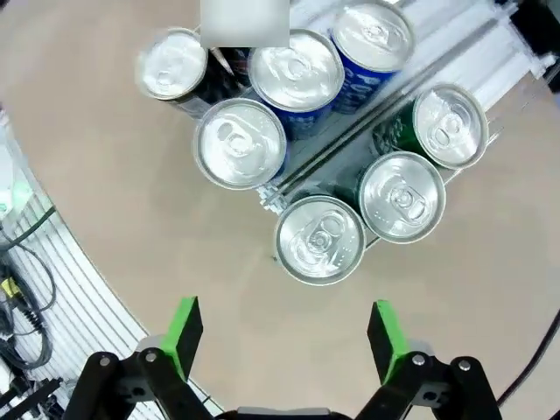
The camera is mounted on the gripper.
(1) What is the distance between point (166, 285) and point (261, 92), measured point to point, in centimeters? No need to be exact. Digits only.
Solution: 26
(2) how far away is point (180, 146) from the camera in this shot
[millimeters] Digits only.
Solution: 316
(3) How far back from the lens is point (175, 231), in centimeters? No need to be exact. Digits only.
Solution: 33
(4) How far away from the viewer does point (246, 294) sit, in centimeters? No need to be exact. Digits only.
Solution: 33
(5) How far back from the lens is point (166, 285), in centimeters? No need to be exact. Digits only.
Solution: 34
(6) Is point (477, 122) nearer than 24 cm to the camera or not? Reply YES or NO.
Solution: YES
